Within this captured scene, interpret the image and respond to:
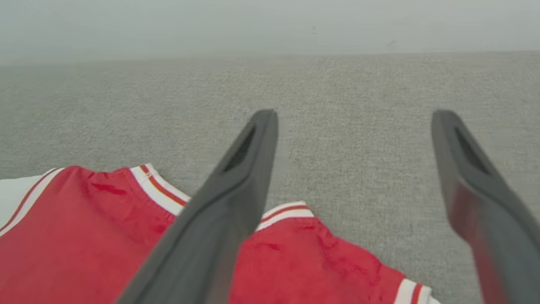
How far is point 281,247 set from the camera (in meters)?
0.239

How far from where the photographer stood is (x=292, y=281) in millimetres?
218

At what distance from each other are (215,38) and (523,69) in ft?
1.638

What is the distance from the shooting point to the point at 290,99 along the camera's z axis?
14.93 inches

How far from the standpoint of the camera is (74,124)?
16.77 inches

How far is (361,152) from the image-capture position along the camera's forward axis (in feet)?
0.992

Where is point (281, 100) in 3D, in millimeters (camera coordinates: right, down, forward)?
(12, -49, 379)

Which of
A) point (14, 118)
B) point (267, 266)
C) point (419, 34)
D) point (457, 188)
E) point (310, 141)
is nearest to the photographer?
point (457, 188)

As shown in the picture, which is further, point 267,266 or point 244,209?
point 267,266

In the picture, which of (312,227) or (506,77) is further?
(506,77)

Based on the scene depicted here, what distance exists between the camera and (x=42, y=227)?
1.004 ft

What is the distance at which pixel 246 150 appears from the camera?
0.311 ft

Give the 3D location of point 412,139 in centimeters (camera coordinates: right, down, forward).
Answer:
(11.4, -0.9, 30.1)

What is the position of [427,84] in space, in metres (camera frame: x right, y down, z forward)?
(0.151, -0.065, 0.355)

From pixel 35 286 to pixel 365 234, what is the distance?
7.62 inches

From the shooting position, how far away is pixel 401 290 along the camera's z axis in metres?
0.214

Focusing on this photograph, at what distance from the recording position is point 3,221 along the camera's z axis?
13.26 inches

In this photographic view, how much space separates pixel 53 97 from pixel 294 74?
27.5cm

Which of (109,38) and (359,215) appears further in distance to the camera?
(109,38)

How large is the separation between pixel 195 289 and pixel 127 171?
11.02 inches

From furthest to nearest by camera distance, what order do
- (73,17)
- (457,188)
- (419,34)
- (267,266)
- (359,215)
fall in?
1. (73,17)
2. (419,34)
3. (359,215)
4. (267,266)
5. (457,188)

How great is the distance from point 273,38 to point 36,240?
18.26 inches
